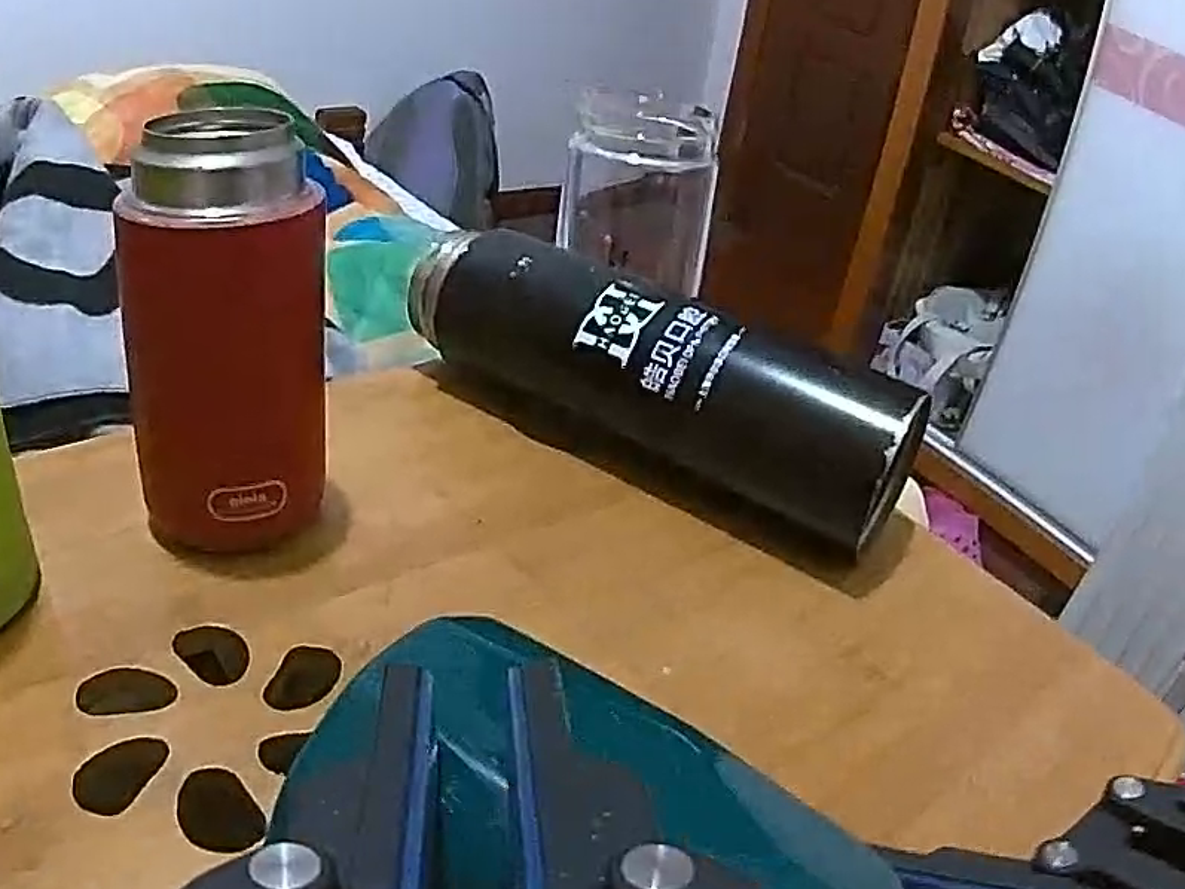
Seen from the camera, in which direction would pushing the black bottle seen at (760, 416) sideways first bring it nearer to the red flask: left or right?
Left
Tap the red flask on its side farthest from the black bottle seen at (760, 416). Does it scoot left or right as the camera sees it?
Right
